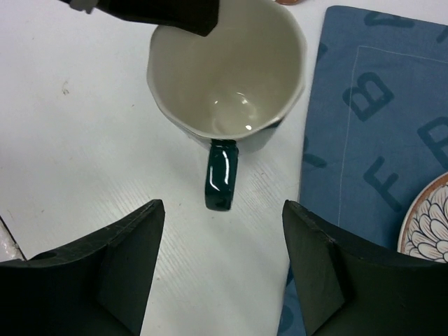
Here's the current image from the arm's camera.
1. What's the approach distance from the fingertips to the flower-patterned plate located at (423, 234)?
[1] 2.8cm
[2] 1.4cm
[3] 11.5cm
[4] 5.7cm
4
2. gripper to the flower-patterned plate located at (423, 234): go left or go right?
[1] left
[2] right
2
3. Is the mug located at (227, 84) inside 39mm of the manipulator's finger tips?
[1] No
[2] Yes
1
